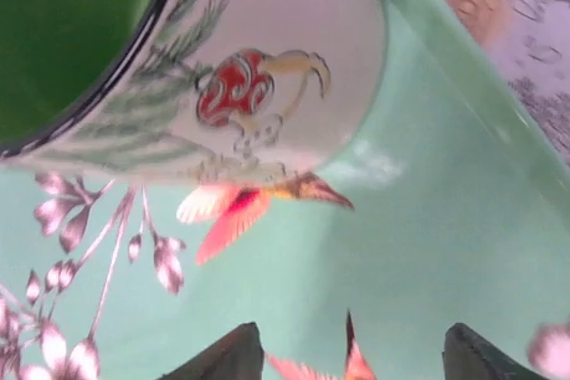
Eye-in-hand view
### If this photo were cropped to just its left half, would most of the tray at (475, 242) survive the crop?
no

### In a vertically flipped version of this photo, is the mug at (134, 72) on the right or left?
left

